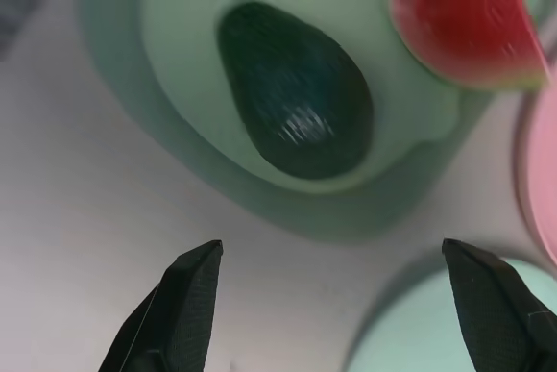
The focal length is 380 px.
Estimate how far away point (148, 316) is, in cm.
8.6
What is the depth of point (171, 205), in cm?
19.2
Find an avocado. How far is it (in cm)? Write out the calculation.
Pixel: (302, 96)
Endpoints: (238, 109), (355, 65)
Apparent size = sqrt((355 - 238)^2 + (109 - 65)^2) = 125 px
Physical size: about 5.7 cm
Depth = focal length * physical size / apparent size = 380 * 5.7 / 125 = 17.3 cm
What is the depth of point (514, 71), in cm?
17.7
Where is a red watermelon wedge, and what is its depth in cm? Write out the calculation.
Pixel: (481, 43)
Endpoints: (406, 44), (540, 44)
Apparent size = 540 - 406 = 134 px
Physical size: about 6.4 cm
Depth = focal length * physical size / apparent size = 380 * 6.4 / 134 = 18.1 cm
